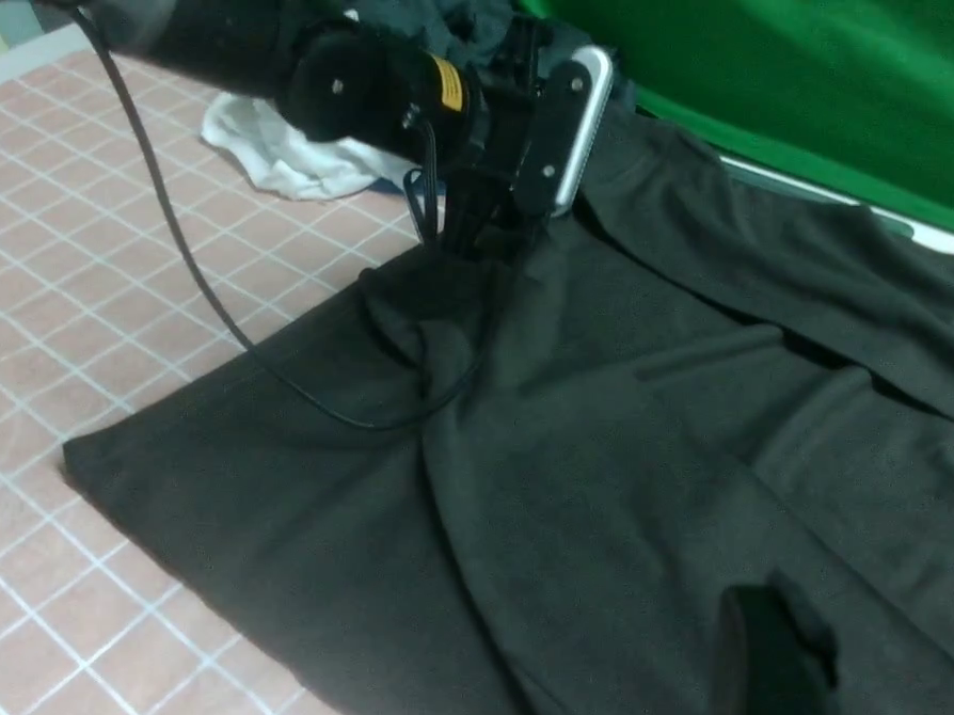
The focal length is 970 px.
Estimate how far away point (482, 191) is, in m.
0.587
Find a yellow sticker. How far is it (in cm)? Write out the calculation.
Position in the image: (454, 94)
Edges: (445, 60), (455, 111)
Size in pixels = √((455 − 445)² + (111 − 60)²) = 52 px
Actual size ≈ 2.9 cm
Depth = focal length × actual size / size in pixels = 970 × 2.9 / 52 = 54.1 cm
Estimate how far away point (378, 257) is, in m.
0.709
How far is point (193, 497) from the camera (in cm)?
55.2
